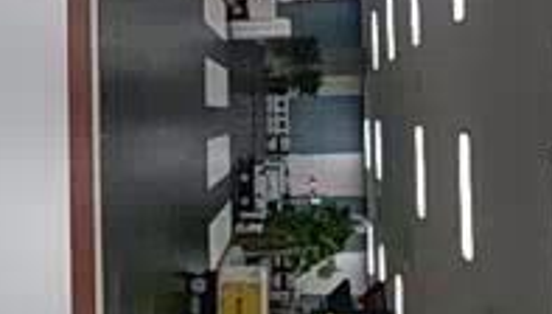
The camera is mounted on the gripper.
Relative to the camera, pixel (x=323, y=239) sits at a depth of 9.3 meters.
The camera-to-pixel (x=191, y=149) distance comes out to 5.9 meters.
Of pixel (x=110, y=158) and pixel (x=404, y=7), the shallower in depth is pixel (x=110, y=158).
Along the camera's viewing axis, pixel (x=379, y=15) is 9.1 meters out.
